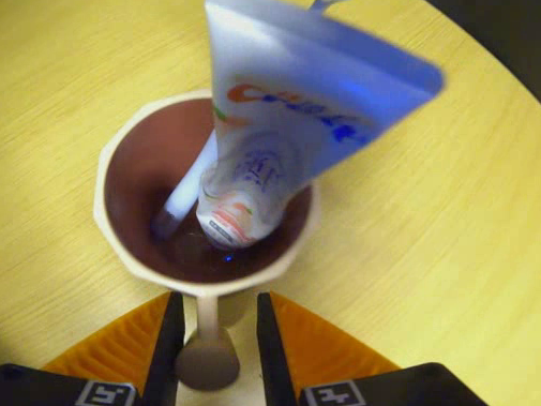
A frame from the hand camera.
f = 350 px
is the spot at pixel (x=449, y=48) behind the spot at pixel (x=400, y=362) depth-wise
yes
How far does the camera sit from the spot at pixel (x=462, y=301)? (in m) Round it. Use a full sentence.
The spot at pixel (x=462, y=301) sits 0.22 meters from the camera.
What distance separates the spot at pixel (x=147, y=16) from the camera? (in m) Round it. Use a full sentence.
The spot at pixel (x=147, y=16) lies at roughly 0.25 meters from the camera.
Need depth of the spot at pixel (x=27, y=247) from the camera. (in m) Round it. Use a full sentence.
Measured from the camera, the spot at pixel (x=27, y=247) is 0.19 meters away.
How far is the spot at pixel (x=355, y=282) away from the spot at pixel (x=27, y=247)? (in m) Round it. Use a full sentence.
The direct distance between the spot at pixel (x=355, y=282) and the spot at pixel (x=27, y=247) works out to 0.22 meters.
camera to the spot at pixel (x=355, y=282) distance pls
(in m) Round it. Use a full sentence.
Measured from the camera, the spot at pixel (x=355, y=282) is 0.22 meters away.
